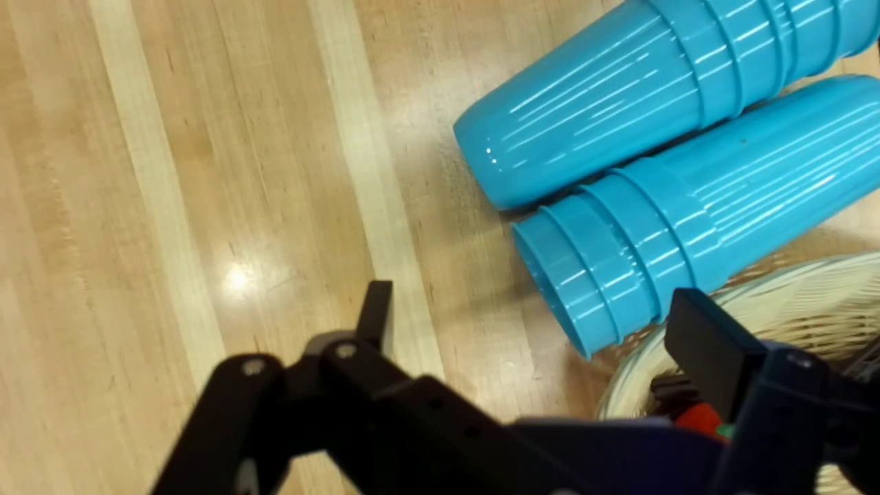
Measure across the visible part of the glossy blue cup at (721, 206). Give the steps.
Physical size ~ 6.1 cm
Edges: (686, 143), (752, 262)
Size in the image = sqrt((752 - 686)**2 + (262 - 143)**2) = 136 px
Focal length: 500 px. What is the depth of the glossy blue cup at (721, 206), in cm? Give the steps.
Distance = focal length * physical size / size in the image = 500 * 6.1 / 136 = 22.4 cm
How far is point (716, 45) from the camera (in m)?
0.210
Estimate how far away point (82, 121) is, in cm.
31.4
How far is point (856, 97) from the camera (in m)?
0.223
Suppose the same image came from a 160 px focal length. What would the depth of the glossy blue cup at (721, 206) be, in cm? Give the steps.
Distance = focal length * physical size / size in the image = 160 * 6.1 / 136 = 7.2 cm
